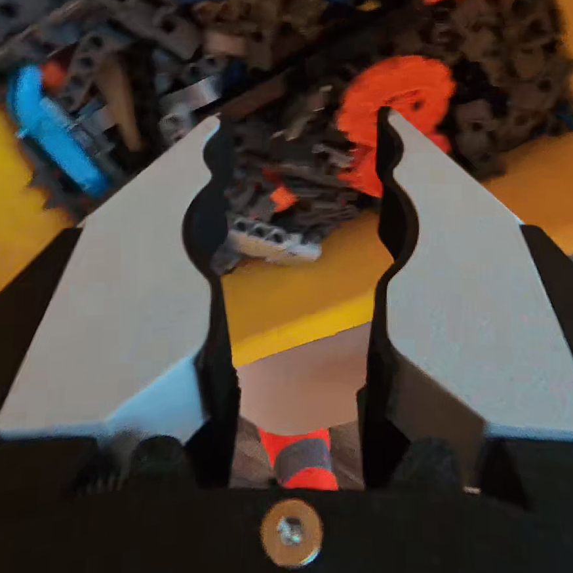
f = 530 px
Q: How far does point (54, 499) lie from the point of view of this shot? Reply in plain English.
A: 64 millimetres.
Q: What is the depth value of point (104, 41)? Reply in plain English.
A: Roughly 149 millimetres.
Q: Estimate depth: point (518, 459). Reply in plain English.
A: About 65 millimetres from the camera.
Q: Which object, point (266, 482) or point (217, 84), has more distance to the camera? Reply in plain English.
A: Point (266, 482) lies farther out.
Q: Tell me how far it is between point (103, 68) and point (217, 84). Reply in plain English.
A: Estimated: 37 millimetres.
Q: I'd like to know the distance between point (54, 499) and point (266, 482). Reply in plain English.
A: Somewhere around 1355 millimetres.
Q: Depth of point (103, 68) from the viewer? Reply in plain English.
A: Looks like 163 millimetres.
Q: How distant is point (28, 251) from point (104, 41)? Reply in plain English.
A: Somewhere around 76 millimetres.
